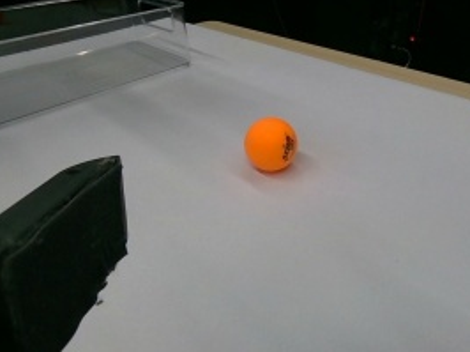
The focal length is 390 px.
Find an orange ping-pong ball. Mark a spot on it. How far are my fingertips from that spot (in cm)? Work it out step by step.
Where the fingertips would meet: at (303, 161), depth ≈ 11.2 cm
Orange ping-pong ball: at (272, 135), depth ≈ 27.3 cm
Forward = object depth − fingertip depth = 27.3 − 11.2 = 16.1 cm
Right of the fingertips ≈ -0.9 cm
Down from the fingertips ≈ -0.9 cm
Total distance = √(forward² + right² + down²) = √(16.1² + (-0.9)² + (-0.9)²) = 16.2 cm
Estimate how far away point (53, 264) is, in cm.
6.1
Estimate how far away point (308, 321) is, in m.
0.188
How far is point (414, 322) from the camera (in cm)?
18.5
